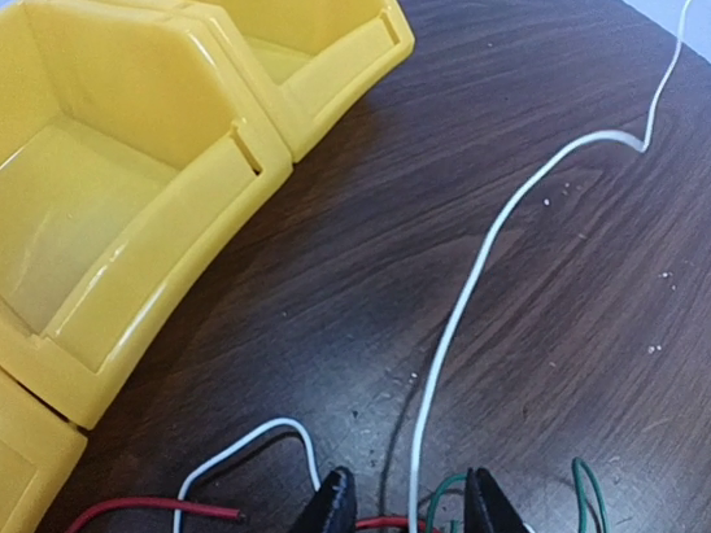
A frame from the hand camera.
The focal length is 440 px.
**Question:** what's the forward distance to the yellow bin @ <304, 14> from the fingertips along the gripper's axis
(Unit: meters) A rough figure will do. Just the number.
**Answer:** 0.21

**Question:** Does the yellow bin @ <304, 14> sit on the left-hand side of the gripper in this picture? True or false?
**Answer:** True.

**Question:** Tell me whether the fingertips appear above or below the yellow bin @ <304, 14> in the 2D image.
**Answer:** Below.

